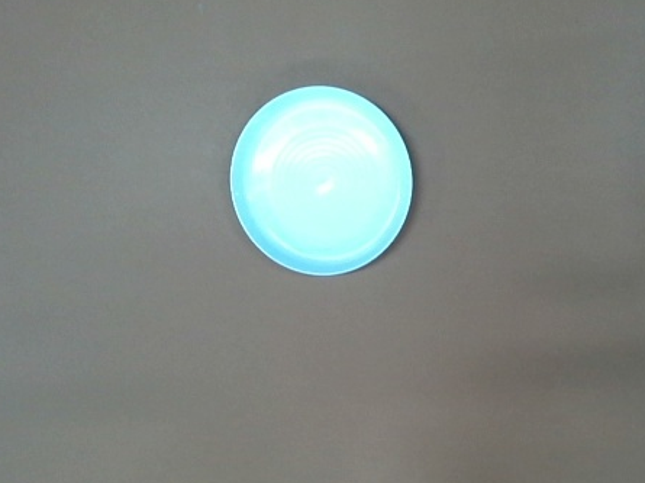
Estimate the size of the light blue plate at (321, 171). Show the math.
True size ≈ 18.6 cm
Opposite edges: (321, 86), (321, 274)
Size in the image = 274 - 86 = 188 px
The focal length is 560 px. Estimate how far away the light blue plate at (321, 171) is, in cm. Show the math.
Distance from the camera = focal length × true size / size in the image = 560 × 18.6 / 188 = 55.4 cm
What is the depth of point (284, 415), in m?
0.638
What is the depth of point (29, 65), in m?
0.579
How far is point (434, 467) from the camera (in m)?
0.637
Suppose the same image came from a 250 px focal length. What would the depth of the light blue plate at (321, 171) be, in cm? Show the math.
Distance from the camera = focal length × true size / size in the image = 250 × 18.6 / 188 = 24.7 cm
